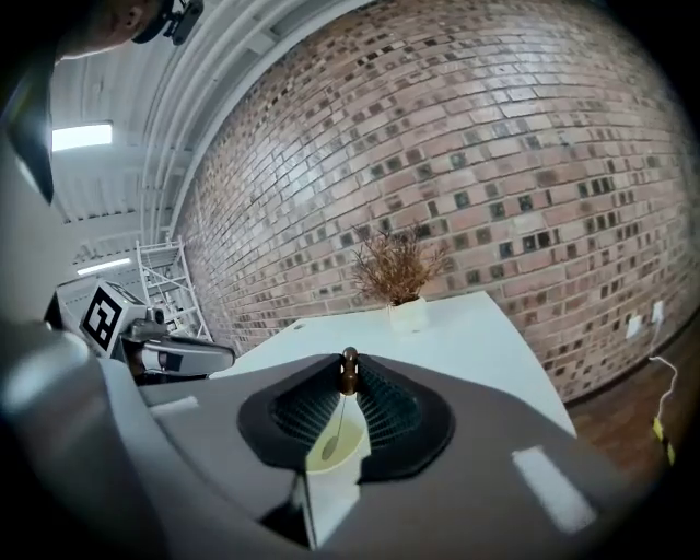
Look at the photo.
More than 20 in between the camera and point column 452, row 361?
Answer: No
How far off is point column 469, row 302 from whoever took this picture in inches?
Answer: 16.1 in from the camera.
What is the distance between the camera and point column 233, row 191 in inches?
Answer: Roughly 34.2 in.
How far away does point column 305, row 340 sit from the point where this was shot in inches?
Answer: Looks like 21.0 in.
Estimate depth: point column 394, row 291. In inches, please.
Answer: About 14.5 in.
